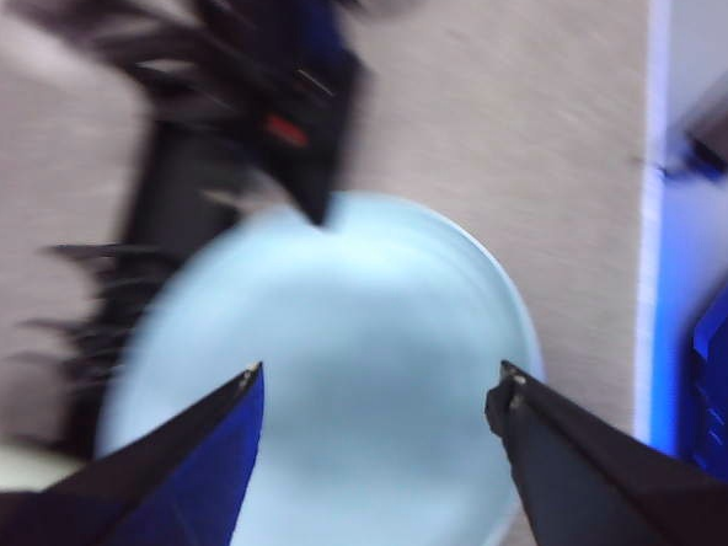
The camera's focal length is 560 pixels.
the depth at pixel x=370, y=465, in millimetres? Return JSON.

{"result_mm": 255}

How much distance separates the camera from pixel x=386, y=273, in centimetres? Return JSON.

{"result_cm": 28.5}

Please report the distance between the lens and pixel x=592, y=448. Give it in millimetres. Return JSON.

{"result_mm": 88}

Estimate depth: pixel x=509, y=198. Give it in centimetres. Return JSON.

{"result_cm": 33.5}

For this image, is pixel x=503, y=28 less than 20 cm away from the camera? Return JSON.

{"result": false}

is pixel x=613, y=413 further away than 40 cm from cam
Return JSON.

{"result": false}

